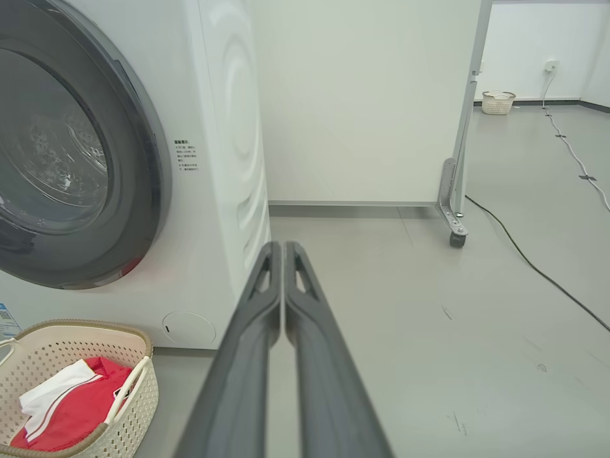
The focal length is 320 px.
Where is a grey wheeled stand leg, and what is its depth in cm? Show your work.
Pixel: (448, 172)
Opposite edges: (443, 165), (456, 247)
Span in pixels = √((456 - 443)² + (247 - 165)²) = 83 px
Physical span ≈ 27.3 cm
Distance = focal length · physical span / span in pixels = 320 · 27.3 / 83 = 105.3 cm
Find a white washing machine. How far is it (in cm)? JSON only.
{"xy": [62, 139], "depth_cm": 51.1}
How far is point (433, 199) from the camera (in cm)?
110.3
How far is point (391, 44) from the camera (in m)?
0.871
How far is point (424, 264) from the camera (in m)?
0.947
